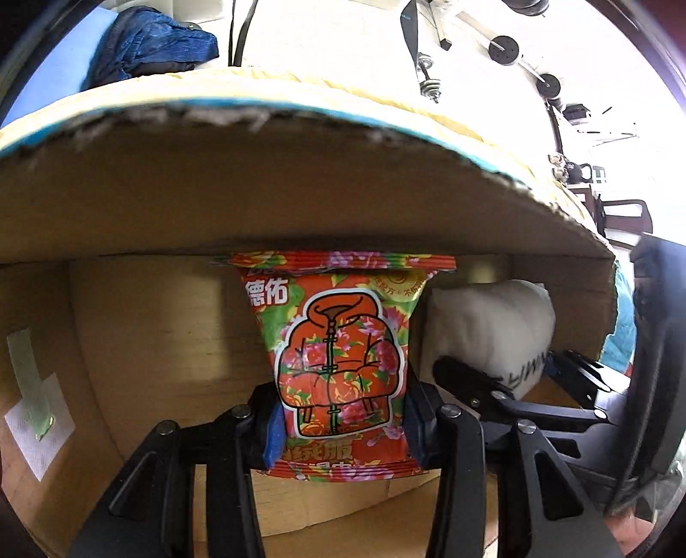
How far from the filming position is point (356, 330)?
0.302 ft

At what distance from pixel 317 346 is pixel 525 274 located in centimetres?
19.3

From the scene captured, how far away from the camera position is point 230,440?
62mm

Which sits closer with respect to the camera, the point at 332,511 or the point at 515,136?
the point at 332,511

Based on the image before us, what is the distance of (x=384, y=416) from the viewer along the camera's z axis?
92 millimetres

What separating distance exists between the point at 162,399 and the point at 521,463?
0.528ft

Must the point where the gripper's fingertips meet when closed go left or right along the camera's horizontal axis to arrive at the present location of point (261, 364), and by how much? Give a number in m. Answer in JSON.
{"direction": "left", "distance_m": 0.044}

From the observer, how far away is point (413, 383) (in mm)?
96

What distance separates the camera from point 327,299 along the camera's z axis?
3.58 inches

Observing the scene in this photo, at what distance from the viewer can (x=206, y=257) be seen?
0.111 m

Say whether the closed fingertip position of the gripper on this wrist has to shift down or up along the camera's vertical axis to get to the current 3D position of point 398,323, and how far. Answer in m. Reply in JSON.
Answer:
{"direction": "up", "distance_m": 0.023}

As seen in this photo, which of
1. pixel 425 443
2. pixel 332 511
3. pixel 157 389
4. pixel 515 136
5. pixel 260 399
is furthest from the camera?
pixel 515 136

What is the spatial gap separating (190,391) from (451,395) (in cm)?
13.9

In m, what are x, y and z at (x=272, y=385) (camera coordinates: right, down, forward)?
(-0.026, 0.035, 0.091)

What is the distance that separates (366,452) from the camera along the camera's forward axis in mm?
91

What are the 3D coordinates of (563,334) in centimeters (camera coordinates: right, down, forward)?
(17.1, 3.3, 15.1)

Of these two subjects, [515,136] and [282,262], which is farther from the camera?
[515,136]

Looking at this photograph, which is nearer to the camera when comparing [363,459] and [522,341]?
[363,459]

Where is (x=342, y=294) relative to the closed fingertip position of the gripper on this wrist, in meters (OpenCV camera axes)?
(0.000, -0.034, -0.039)

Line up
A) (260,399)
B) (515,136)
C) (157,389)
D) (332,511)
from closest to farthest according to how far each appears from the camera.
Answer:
(260,399)
(157,389)
(332,511)
(515,136)

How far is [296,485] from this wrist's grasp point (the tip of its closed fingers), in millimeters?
120

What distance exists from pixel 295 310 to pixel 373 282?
0.029 meters

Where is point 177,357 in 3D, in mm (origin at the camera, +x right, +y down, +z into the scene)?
(-85, 34, 112)

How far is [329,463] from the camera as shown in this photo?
8.9 cm

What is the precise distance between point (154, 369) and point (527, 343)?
0.669 ft

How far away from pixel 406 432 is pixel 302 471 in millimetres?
45

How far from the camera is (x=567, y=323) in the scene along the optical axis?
0.484 ft
